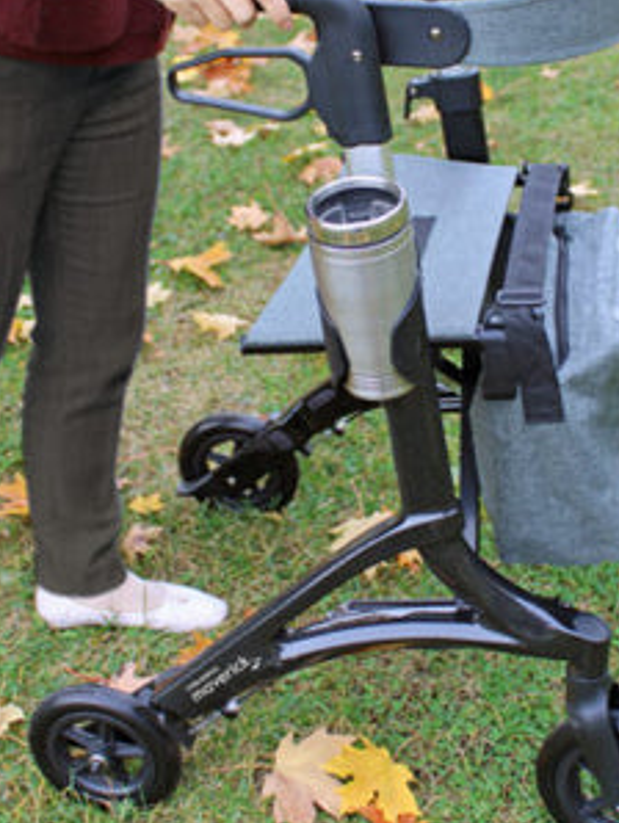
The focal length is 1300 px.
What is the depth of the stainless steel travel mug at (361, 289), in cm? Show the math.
Edges: (351, 176), (388, 401)
Actual size ≈ 25.3 cm
Size in pixels = √((388 - 351)² + (401 - 176)²) = 228 px
Depth = focal length × actual size / size in pixels = 1300 × 25.3 / 228 = 144.3 cm
